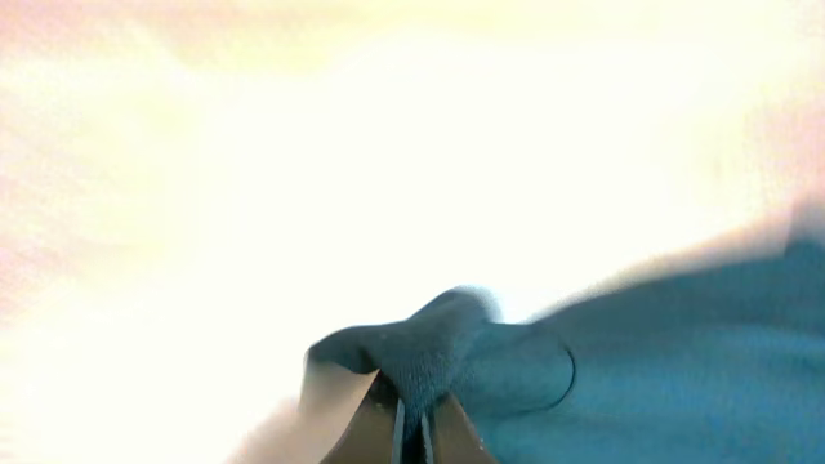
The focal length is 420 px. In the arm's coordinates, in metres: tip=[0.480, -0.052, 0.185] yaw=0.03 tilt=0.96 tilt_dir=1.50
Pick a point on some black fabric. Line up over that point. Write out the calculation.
Black fabric: pixel (668, 373)
Where the gripper would land: (366, 431)
Error right in the image ≈ 0.228 m
Error up in the image ≈ 0.044 m
Image right, in the arm's axes = (cos(yaw), sin(yaw)) = (cos(0.03), sin(0.03)) = (1.000, 0.030)
Image up, in the arm's axes = (-sin(yaw), cos(yaw)) = (-0.030, 1.000)
Move = error right × image right + error up × image up = 0.228 × (1.000, 0.030) + 0.044 × (-0.030, 1.000) = (0.227, 0.051) m
New position = tip + move = (0.480, -0.052) + (0.227, 0.051) = (0.707, -0.001) m
Length of the move = √(0.227² + 0.051²) = 0.233 m
Lined up to begin with (within 0.02 m)? 0.233 ≥ 0.02, so no
